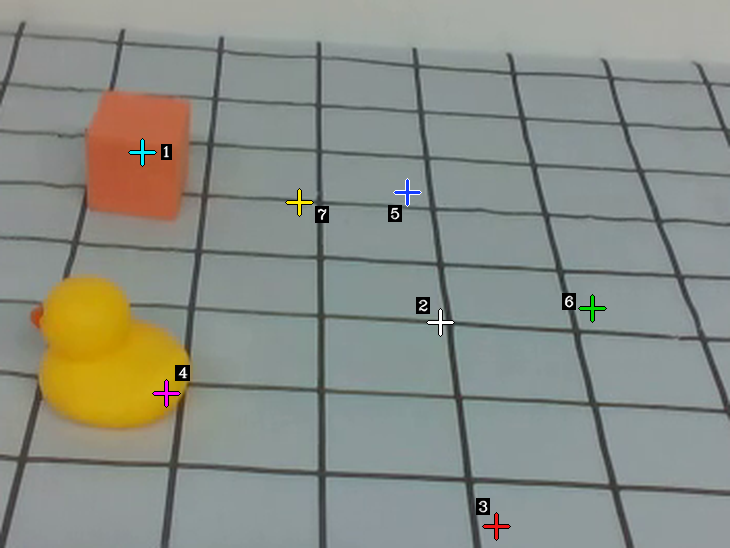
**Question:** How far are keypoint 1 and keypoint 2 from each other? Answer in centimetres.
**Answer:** 13.3 centimetres.

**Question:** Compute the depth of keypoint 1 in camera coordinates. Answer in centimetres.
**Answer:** 48.6 centimetres.

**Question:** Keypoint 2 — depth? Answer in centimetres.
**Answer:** 46.9 centimetres.

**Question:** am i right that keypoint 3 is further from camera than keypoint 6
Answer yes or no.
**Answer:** No.

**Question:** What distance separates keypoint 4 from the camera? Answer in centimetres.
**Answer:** 40.5 centimetres.

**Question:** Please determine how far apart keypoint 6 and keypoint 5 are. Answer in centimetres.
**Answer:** 9.8 centimetres.

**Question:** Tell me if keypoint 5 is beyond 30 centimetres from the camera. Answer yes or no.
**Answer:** Yes.

